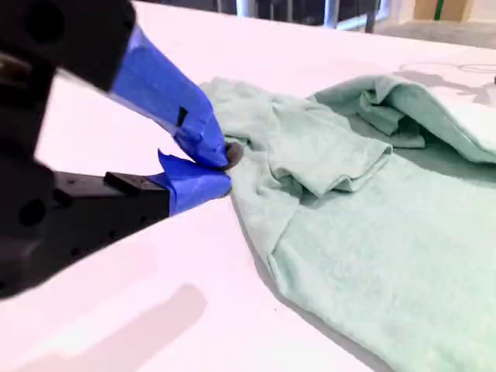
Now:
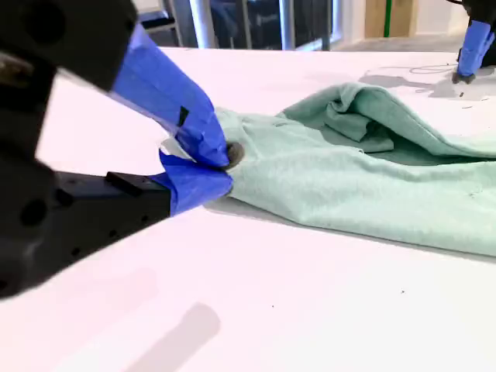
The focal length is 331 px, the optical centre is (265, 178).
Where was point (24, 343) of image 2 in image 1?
[34, 310]
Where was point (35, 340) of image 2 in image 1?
[45, 309]
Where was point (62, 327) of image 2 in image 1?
[71, 299]
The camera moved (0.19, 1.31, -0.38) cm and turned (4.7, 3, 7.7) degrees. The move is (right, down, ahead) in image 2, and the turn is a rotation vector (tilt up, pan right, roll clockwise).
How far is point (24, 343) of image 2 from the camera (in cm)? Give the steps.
Match in image 1: (34, 310)
Lens distortion: too large to triangulate
Estimated depth ≈ 13.9 cm
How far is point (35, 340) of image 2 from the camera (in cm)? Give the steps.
Match in image 1: (45, 309)
Lens distortion: too large to triangulate
Estimated depth ≈ 14.0 cm
